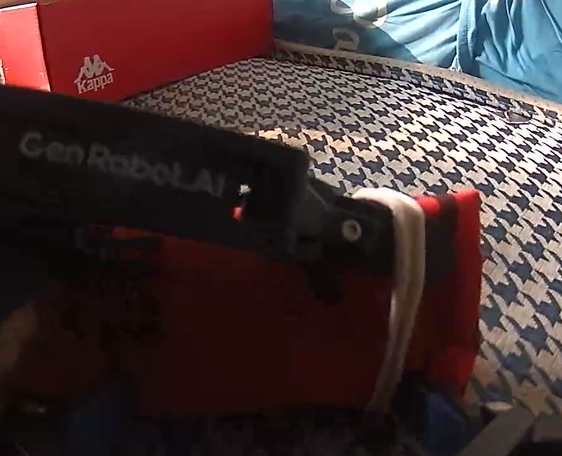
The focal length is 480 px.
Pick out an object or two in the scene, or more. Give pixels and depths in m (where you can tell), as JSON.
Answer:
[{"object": "bag", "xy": [265, 328], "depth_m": 0.144}, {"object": "cord", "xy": [403, 295]}, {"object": "open red cardboard shoebox", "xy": [156, 34], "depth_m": 0.502}]

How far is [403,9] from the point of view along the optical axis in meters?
0.544

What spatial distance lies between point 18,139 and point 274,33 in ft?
2.152

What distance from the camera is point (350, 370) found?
0.150m

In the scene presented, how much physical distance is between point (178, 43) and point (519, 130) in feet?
1.270

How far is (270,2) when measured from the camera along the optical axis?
0.632 metres

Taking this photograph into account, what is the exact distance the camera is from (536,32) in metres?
0.437

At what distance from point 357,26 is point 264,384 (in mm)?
554

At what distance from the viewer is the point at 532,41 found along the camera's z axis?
444mm

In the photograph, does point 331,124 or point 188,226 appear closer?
point 188,226

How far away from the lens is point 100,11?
432mm

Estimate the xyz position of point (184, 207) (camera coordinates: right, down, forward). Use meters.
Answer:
(-0.017, -0.004, 0.086)

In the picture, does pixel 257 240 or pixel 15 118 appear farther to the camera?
pixel 257 240

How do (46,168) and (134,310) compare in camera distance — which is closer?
(46,168)

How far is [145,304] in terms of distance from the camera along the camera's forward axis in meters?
0.135

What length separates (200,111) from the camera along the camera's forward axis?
460mm

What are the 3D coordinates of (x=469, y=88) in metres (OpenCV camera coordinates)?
(0.204, -0.155, 0.478)

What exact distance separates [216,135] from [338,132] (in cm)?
32.5
